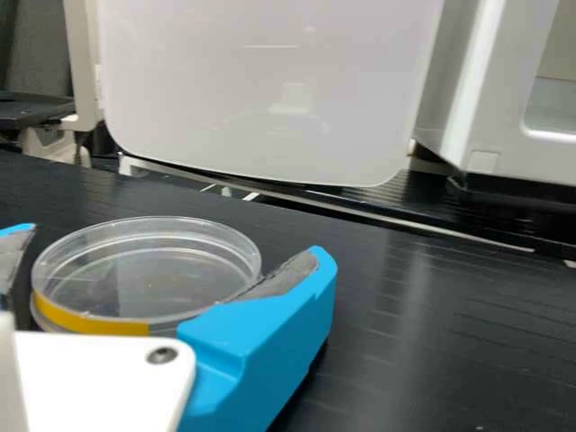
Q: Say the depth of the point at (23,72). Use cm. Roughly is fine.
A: around 62 centimetres
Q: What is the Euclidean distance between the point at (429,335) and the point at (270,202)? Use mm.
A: around 222 millimetres
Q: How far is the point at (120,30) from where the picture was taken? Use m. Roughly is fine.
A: around 0.33 metres
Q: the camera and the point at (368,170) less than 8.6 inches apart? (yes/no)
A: no
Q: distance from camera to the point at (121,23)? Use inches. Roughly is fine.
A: around 13 inches
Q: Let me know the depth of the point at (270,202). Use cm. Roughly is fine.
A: around 37 centimetres
